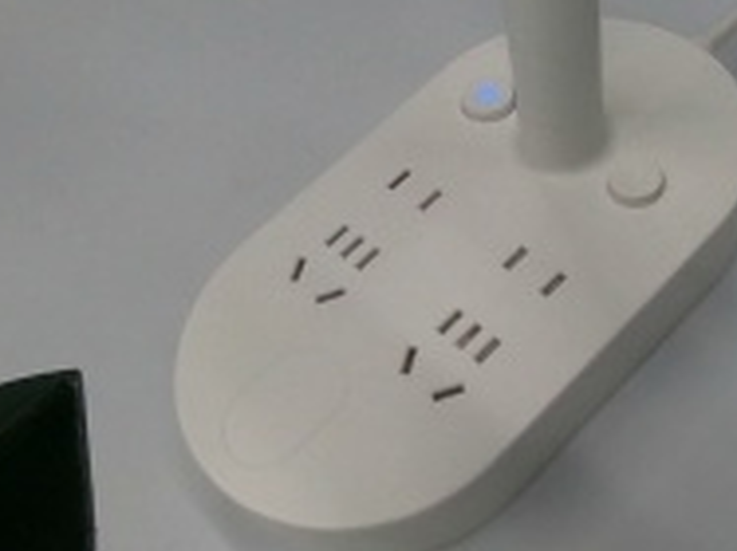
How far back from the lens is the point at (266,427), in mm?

211 mm.

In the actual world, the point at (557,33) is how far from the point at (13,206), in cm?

Roughly 21.9 cm.

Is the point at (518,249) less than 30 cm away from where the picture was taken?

Yes

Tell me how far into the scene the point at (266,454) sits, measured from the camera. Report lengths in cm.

The depth is 20.7 cm.

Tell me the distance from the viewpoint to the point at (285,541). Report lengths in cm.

That's 22.5 cm.

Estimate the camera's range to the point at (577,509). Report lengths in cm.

Looks like 20.9 cm.

